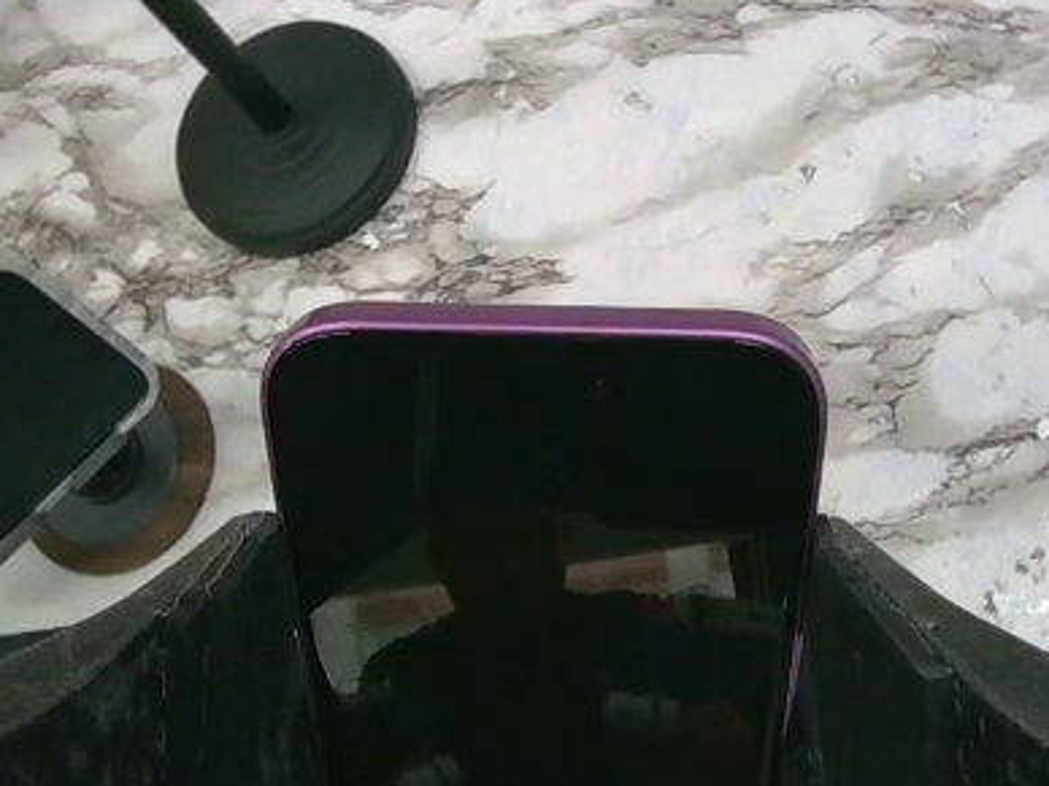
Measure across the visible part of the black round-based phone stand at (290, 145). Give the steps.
Real size ≈ 10.9 cm
Endpoints: (207, 222), (390, 54)
Size in pixels = √((390 − 207)² + (222 − 54)²) = 248 px
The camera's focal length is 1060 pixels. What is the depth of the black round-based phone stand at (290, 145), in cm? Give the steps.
Distance = focal length × real size ÷ size in pixels = 1060 × 10.9 ÷ 248 = 46.6 cm
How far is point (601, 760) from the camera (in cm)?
15.4
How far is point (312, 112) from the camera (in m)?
0.459
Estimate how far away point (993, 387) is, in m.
0.380
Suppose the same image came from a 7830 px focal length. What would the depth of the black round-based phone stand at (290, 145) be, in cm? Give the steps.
Distance = focal length × real size ÷ size in pixels = 7830 × 10.9 ÷ 248 = 344.1 cm
